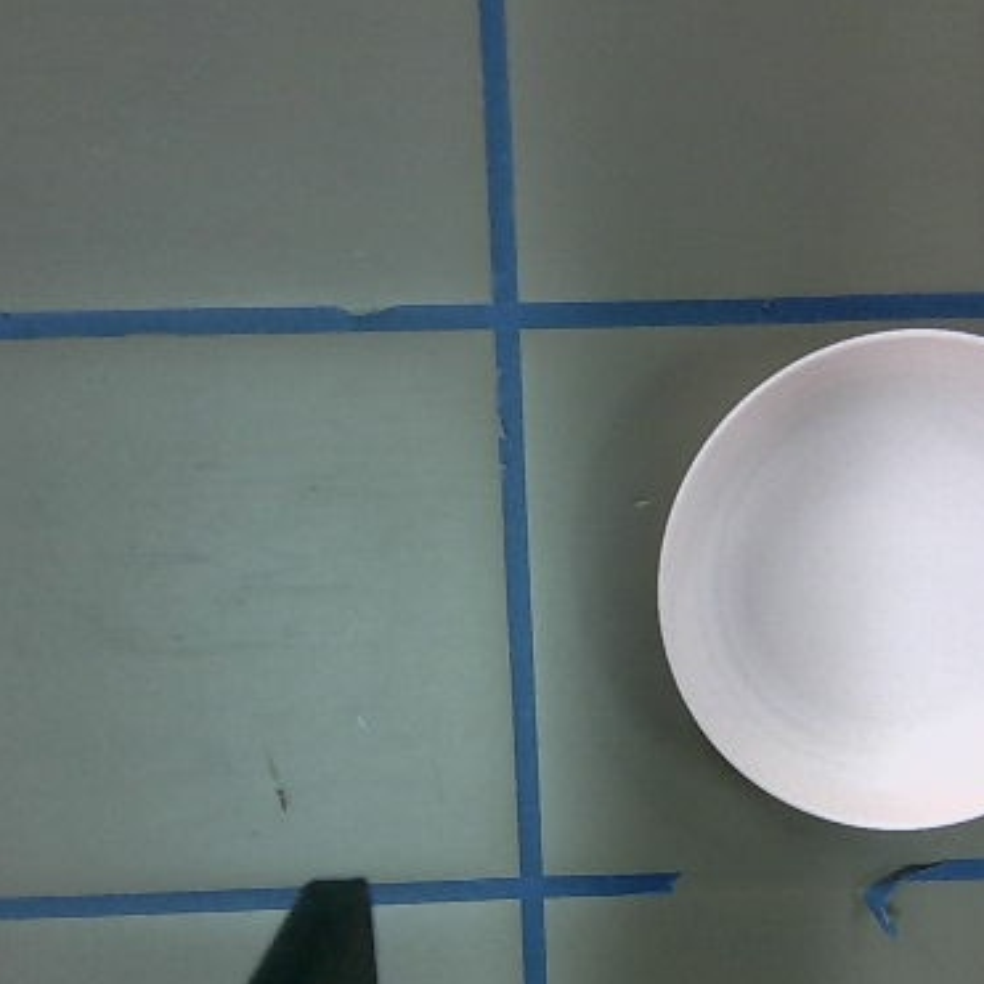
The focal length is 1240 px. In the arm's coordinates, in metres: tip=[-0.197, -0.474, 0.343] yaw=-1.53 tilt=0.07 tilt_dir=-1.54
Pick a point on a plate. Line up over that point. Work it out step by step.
Plate: pixel (913, 582)
Where the gripper would land: (644, 527)
Gap right in the image ≈ 0.108 m
Gap up in the image ≈ -0.024 m
Image right, in the arm's axes = (cos(yaw), sin(yaw)) = (cos(-1.53), sin(-1.53)) = (0.041, -0.999)
Image up, in the arm's axes = (-sin(yaw), cos(yaw)) = (0.999, 0.041)
Move = gap right · image right + gap up · image up = 0.108 · (0.041, -0.999) + (-0.024) · (0.999, 0.041) = (-0.020, -0.109) m
Target = tip + move = (-0.197, -0.474) + (-0.020, -0.109) = (-0.217, -0.583) m
Length of the move = √((-0.020)² + (-0.109)²) = 0.111 m
Lined up before moving (within 0.02 m)? 0.111 ≥ 0.02, so no
